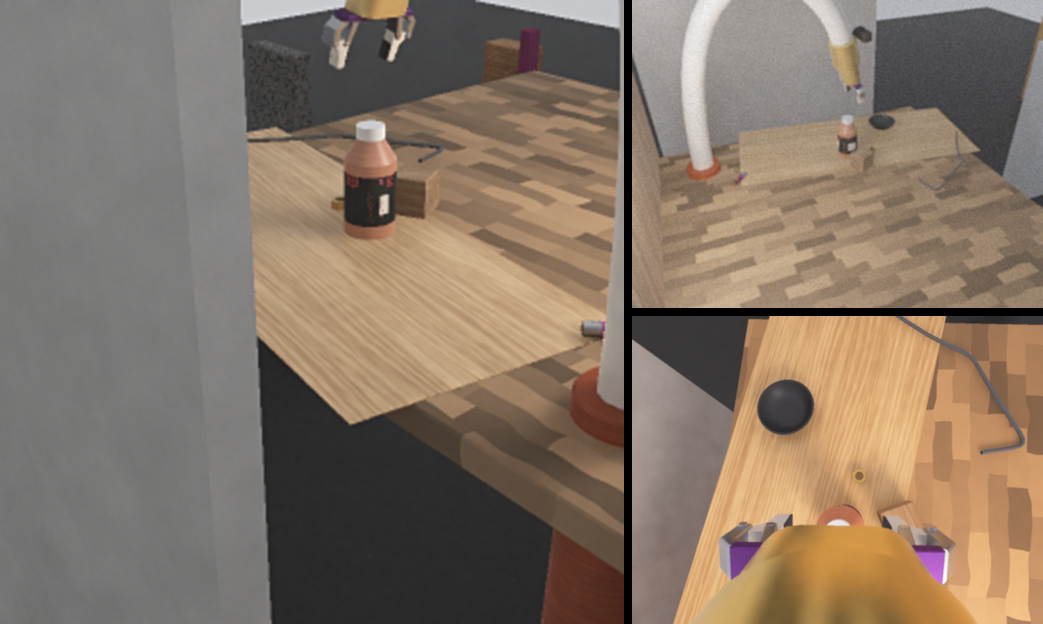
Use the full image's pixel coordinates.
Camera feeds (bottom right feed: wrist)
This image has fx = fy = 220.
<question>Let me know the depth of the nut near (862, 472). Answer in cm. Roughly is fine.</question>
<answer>32 cm</answer>
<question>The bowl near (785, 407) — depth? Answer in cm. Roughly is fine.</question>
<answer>35 cm</answer>
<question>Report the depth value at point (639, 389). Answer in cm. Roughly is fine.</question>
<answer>51 cm</answer>
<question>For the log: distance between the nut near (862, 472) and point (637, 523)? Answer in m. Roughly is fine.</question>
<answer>0.58 m</answer>
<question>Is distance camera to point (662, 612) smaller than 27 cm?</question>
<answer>no</answer>
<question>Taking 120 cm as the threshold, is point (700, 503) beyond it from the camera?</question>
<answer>no</answer>
